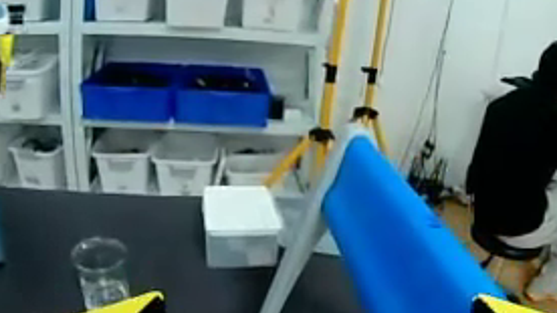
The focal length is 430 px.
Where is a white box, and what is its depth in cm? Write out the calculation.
Pixel: (243, 223)
Edges: (204, 227), (281, 227)
Size in pixels = 281 − 204 = 77 px
Physical size ≈ 10.4 cm
Depth = focal length × physical size / size in pixels = 430 × 10.4 / 77 = 58.1 cm
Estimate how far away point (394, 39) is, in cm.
243.5
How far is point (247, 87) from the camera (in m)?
2.064
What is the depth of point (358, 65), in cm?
241.0
